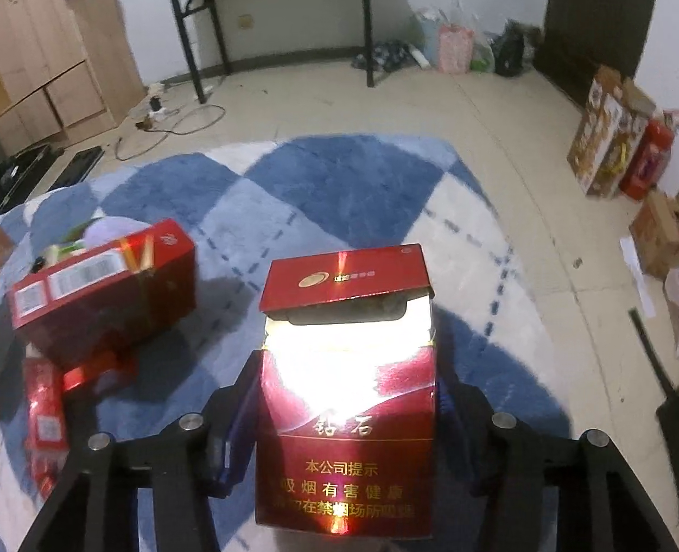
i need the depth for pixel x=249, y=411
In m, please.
0.090 m

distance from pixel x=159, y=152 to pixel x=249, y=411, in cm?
135.3 cm

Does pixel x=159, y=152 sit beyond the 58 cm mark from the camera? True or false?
true

